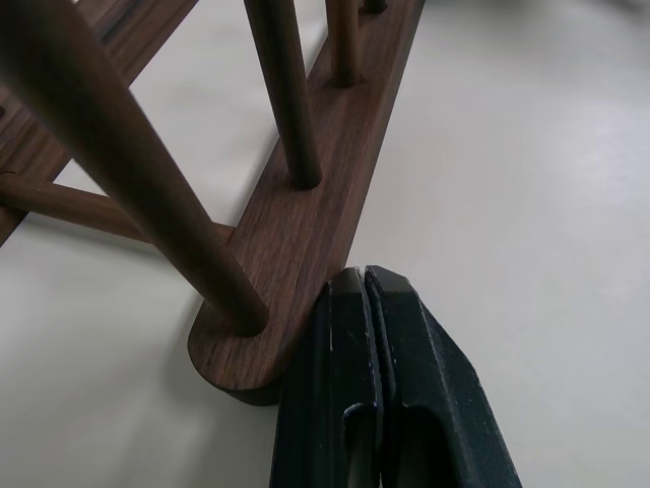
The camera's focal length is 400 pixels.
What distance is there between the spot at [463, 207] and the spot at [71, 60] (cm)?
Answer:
Somewhere around 10.0 centimeters.
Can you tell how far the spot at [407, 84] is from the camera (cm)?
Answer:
About 14.7 centimeters from the camera.
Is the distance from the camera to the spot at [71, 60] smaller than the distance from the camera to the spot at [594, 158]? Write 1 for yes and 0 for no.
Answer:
1
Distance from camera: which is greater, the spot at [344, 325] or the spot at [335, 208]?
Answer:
The farther one is the spot at [335, 208].
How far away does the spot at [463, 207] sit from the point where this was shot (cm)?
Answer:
Around 11.6 centimeters.
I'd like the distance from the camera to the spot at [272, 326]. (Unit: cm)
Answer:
About 8.5 centimeters.
